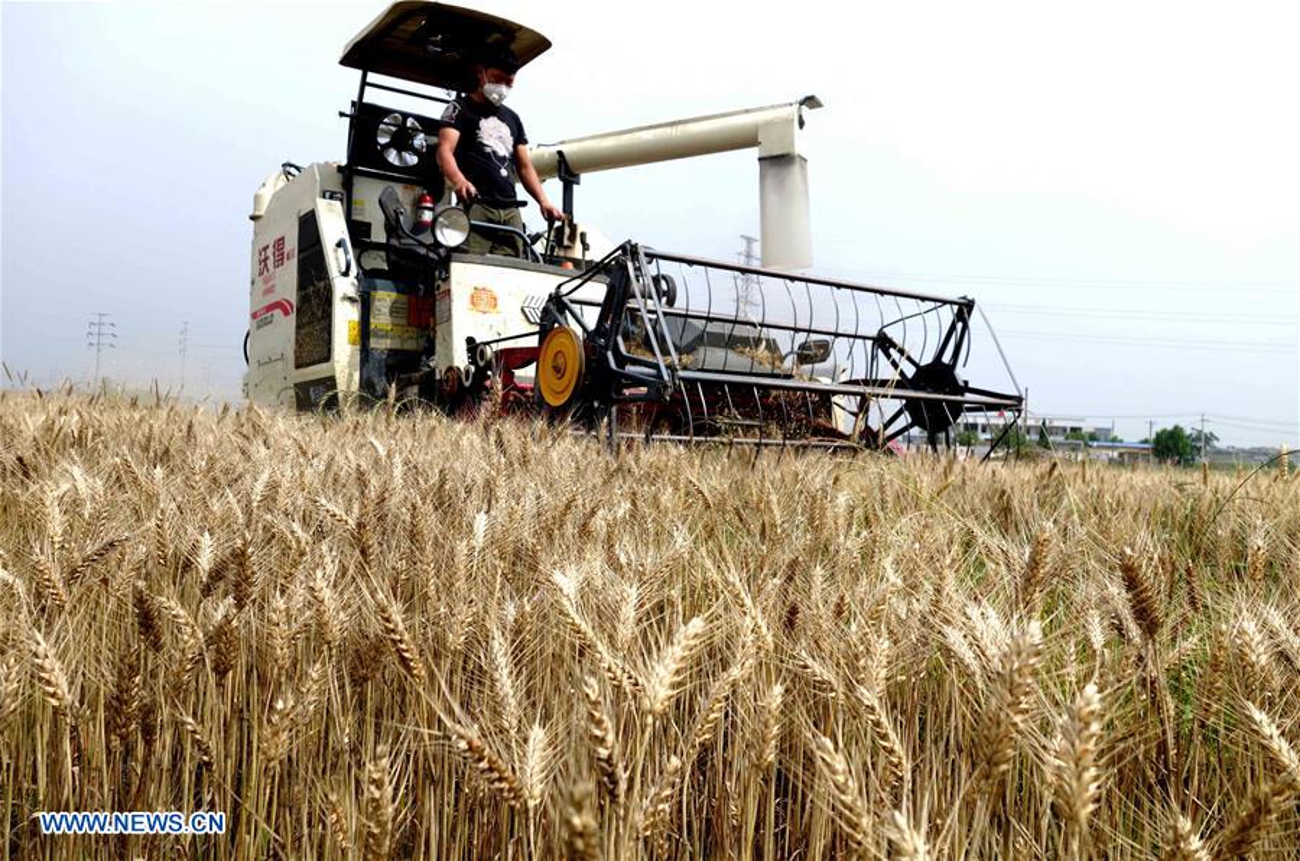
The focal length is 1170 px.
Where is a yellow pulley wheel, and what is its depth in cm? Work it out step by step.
Location: (559, 366)
Edge pixels: (556, 408), (564, 327)
Size in the image = √((564 − 556)² + (408 − 327)²) = 81 px
Real size ≈ 33.0 cm
Depth = focal length × real size ÷ size in the image = 1170 × 33.0 ÷ 81 = 476.7 cm
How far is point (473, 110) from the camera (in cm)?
629.1
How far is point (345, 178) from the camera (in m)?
6.501
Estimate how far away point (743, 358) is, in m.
5.755
